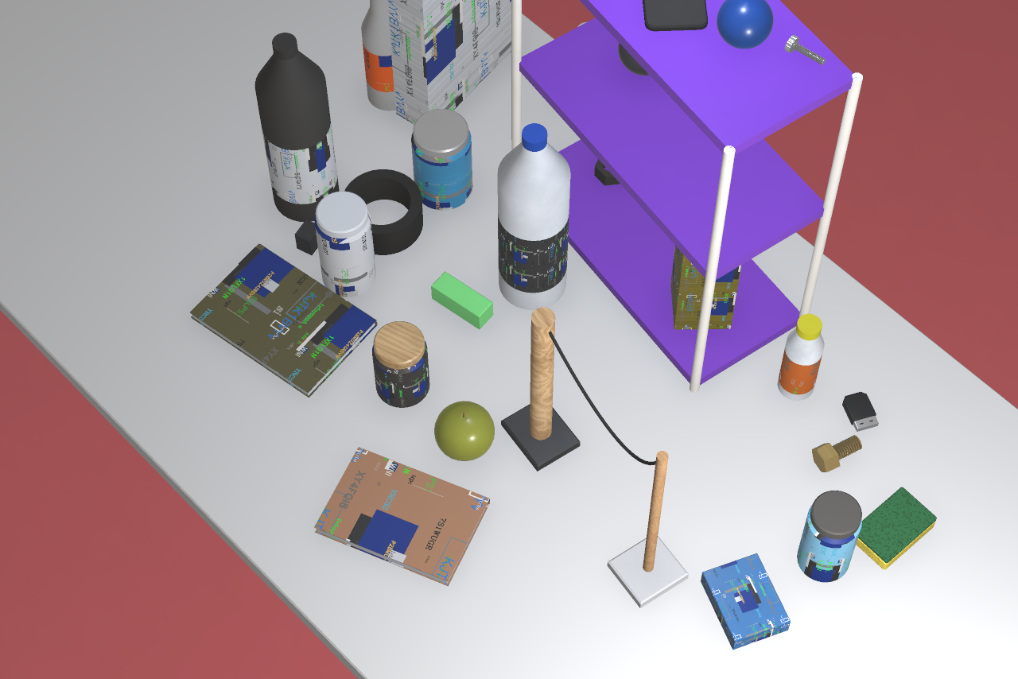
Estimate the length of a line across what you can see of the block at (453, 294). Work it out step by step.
Real size ≈ 8.5 cm
Endpoints: (434, 282), (489, 318)
Size in pixels = √((489 − 434)² + (318 − 282)²) = 66 px
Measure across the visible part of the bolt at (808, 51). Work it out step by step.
Real size ≈ 4.6 cm
Endpoints: (787, 41), (825, 60)
Size in pixels = √((825 − 787)² + (60 − 41)²) = 42 px
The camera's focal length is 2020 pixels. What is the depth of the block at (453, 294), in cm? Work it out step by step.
Depth = focal length × real size / size in pixels = 2020 × 8.5 / 66 = 260.2 cm
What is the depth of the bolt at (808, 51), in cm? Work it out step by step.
Depth = focal length × real size / size in pixels = 2020 × 4.6 / 42 = 221.2 cm
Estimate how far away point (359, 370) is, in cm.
255.5
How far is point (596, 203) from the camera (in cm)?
267.6
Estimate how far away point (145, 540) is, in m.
3.255
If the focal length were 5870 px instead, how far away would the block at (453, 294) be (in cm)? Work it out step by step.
Depth = focal length × real size / size in pixels = 5870 × 8.5 / 66 = 756.0 cm
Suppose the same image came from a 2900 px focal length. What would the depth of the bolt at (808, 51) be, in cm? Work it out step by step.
Depth = focal length × real size / size in pixels = 2900 × 4.6 / 42 = 317.6 cm
